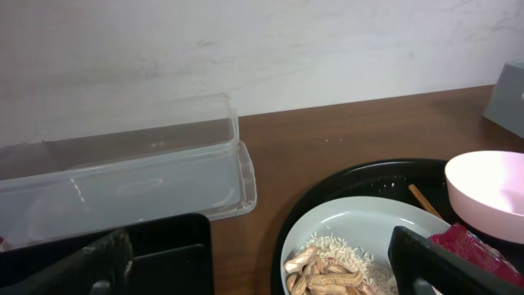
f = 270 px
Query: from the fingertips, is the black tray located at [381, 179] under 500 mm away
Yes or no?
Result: Yes.
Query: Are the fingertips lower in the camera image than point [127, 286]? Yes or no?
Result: No.
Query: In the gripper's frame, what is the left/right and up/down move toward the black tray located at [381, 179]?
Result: 168 mm right, 133 mm down.
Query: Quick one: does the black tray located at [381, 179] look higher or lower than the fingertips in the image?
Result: Higher.
